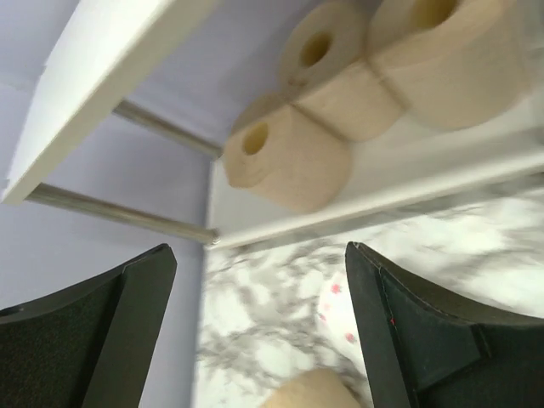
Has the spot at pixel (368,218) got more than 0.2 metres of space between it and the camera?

Yes.

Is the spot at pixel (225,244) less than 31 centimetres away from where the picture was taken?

No.

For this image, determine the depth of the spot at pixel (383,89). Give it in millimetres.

329 millimetres or so.

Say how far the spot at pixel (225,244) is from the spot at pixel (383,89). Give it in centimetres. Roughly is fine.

Approximately 32 centimetres.

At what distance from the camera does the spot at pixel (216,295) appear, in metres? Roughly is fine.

Somewhere near 0.62 metres.

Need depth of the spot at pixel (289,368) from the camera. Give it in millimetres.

Somewhere near 461 millimetres.

